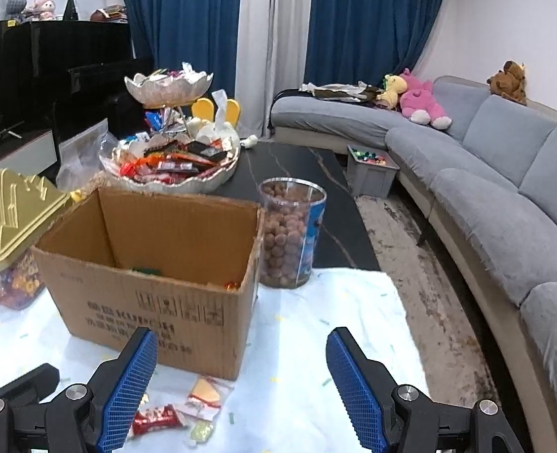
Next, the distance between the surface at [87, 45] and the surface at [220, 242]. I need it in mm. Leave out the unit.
2310
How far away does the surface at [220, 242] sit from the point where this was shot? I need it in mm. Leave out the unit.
385
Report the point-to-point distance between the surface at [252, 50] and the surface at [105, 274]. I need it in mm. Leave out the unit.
2501
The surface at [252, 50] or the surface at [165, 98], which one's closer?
surface at [165, 98]
